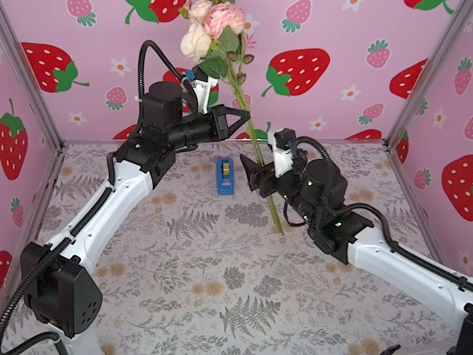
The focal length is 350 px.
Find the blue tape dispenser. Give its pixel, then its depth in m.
(226, 167), 1.085 m
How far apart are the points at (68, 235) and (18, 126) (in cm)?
70.5
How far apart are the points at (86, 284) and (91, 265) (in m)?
0.03
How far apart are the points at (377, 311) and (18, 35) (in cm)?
119.1
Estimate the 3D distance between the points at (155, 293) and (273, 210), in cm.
37.5
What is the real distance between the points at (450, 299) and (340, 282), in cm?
47.8
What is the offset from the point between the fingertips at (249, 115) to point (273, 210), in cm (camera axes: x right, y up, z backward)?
6.4, -20.0, -8.0
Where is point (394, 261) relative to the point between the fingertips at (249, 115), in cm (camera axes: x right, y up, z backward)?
19.1, -24.8, 19.7
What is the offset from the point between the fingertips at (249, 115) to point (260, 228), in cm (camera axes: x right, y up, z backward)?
6.9, -27.4, -30.3
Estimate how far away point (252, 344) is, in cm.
81.8
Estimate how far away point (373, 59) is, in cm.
103.6
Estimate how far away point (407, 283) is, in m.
0.50
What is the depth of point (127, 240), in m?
0.99
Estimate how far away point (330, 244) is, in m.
0.59
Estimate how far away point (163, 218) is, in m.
1.04
